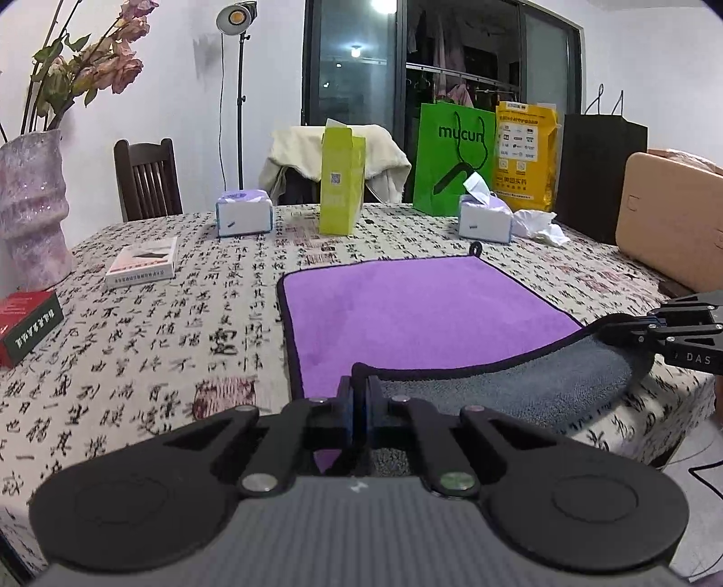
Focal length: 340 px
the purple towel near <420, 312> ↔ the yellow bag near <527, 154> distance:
66.6 cm
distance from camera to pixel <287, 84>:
173.0 cm
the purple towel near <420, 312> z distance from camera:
32.0 cm
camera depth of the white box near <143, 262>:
38.4 cm
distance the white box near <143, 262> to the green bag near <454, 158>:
67.2 cm
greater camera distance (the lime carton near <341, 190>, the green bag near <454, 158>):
the green bag
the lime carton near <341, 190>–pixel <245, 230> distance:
18.5 cm
